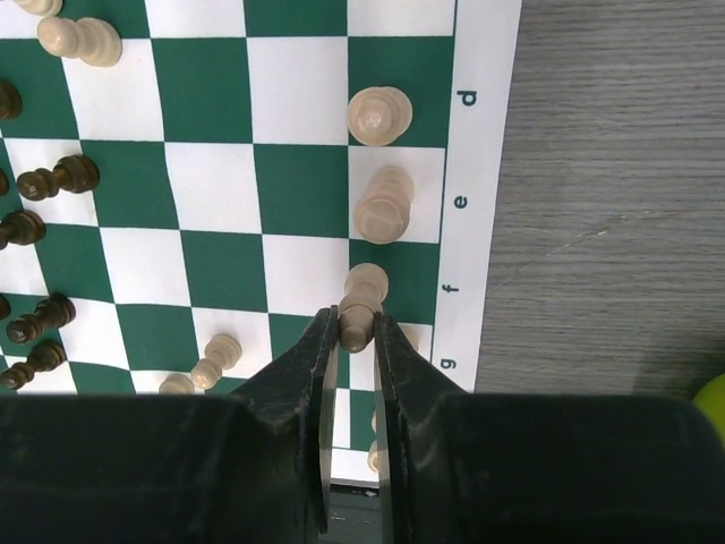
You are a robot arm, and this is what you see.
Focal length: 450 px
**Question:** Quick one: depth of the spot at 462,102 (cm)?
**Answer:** 15.7 cm.

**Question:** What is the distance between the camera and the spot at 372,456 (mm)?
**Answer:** 214 mm.

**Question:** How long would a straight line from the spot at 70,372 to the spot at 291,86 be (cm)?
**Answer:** 18.7 cm.

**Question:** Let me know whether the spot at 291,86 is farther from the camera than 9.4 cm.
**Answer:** Yes.

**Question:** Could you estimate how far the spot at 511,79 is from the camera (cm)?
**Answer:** 15.3 cm.

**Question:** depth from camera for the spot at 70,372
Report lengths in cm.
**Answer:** 22.9 cm.

